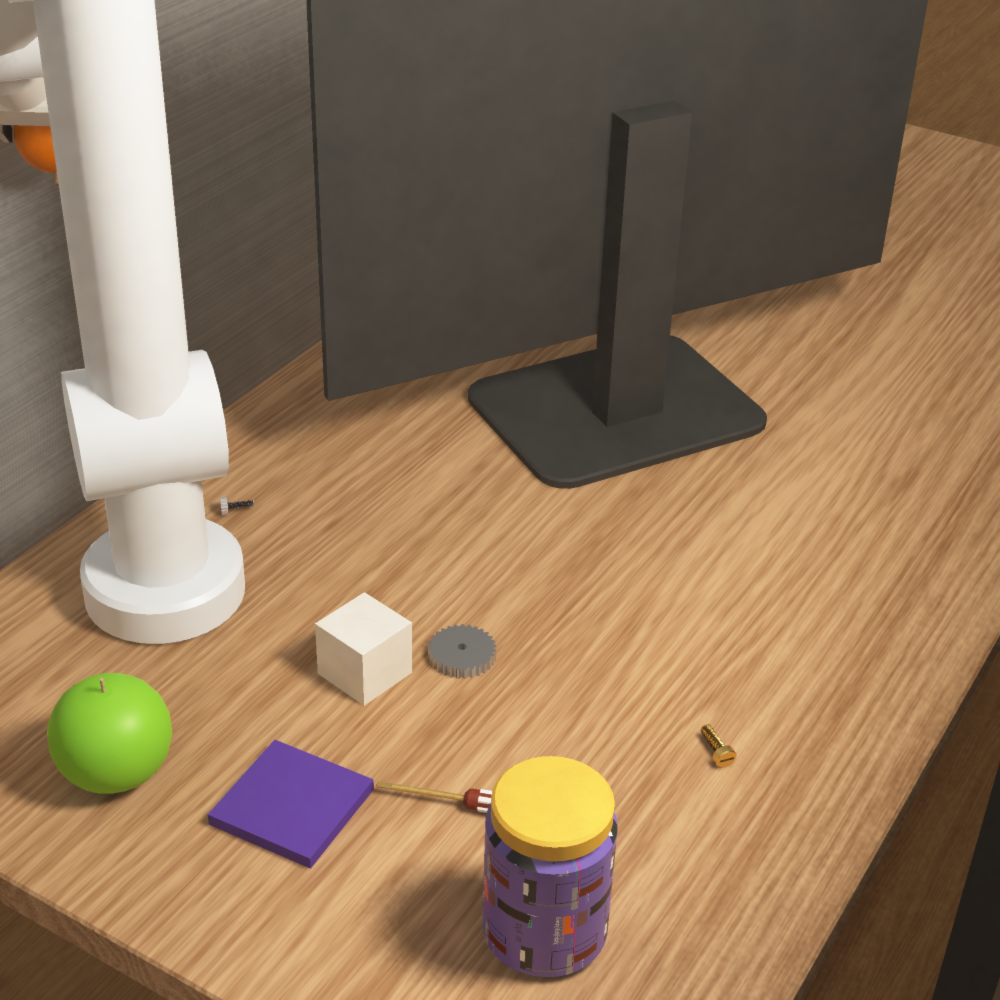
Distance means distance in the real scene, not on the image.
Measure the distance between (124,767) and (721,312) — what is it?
78.4cm

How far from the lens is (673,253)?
4.328 ft

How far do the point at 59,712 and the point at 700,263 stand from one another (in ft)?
2.129

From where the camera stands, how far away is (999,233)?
5.631 feet

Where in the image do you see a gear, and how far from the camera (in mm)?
(462, 651), 1160 mm

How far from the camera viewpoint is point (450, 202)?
122.5 cm

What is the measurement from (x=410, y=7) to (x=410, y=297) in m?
0.223

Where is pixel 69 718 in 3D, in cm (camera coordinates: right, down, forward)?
(-26.5, 13.4, 101.9)

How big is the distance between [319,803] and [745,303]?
2.456 feet

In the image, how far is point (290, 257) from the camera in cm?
190.4

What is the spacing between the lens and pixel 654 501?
132.4 centimetres

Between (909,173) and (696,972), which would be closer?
(696,972)

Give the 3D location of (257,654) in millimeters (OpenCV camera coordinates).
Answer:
(-170, 109, 1166)

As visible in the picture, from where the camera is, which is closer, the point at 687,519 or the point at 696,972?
the point at 696,972

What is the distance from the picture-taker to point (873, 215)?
56.67 inches

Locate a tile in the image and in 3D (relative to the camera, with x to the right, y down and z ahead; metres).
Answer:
[291,803], at (-0.131, 0.190, 1.040)

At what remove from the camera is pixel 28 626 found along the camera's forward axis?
1.184 m

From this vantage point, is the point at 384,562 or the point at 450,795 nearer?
the point at 450,795

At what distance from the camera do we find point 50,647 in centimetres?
116.6
